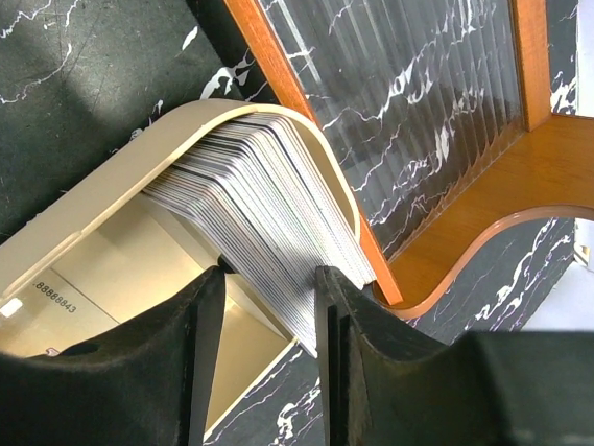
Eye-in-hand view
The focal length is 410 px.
Please compute the straight-line distance between the spot at pixel (246,10) and the spot at pixel (462,164). (Unit: mm) Tell me briefly. -> Looks like 207 millimetres.
What's the distance to the spot at pixel (462,164) from the camera position? (Unit: mm) Tell me briefly. -> Maybe 290 millimetres.
what depth is the spot at pixel (100,41) at
(Unit: mm) Tell me briefly. -> Looks like 137 millimetres.
Estimate the distance between the camera and the spot at pixel (334,101). (Unit: mm) Tell me briefly. -> Around 205 millimetres.
